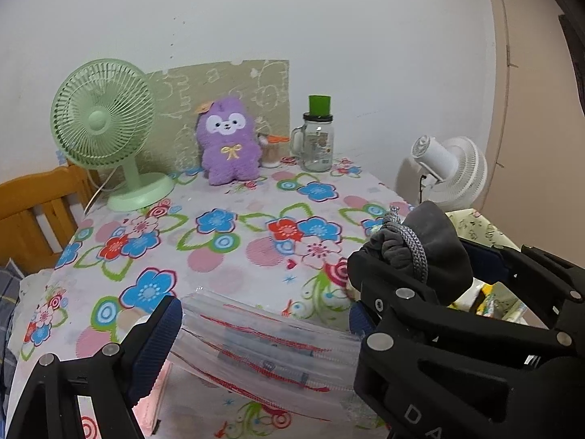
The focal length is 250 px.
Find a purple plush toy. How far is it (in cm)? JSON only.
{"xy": [226, 139], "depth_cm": 52.3}
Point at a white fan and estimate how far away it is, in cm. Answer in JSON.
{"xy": [453, 164], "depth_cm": 61.9}
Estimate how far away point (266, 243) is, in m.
0.375
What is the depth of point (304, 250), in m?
0.356
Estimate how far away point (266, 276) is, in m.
0.319
